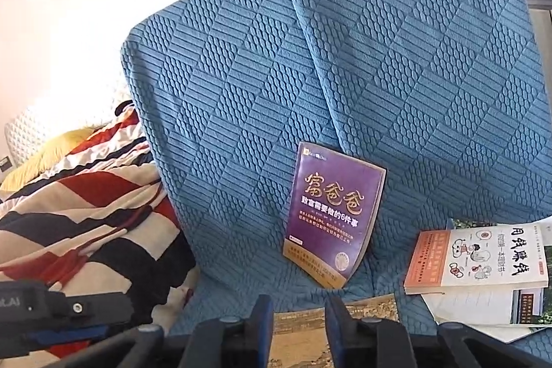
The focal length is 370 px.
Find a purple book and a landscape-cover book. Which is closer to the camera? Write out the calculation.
Purple book: at (333, 216), depth ≈ 58.7 cm
Landscape-cover book: at (300, 346), depth ≈ 49.0 cm
Compare the depths: 49.0 < 58.7
Closer to the camera: landscape-cover book
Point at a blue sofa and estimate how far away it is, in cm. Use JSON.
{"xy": [241, 116], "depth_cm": 60.5}
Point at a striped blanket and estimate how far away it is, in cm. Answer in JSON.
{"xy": [66, 231], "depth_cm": 65.3}
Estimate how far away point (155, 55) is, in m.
0.59
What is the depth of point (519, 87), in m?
0.48
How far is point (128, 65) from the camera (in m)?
0.60
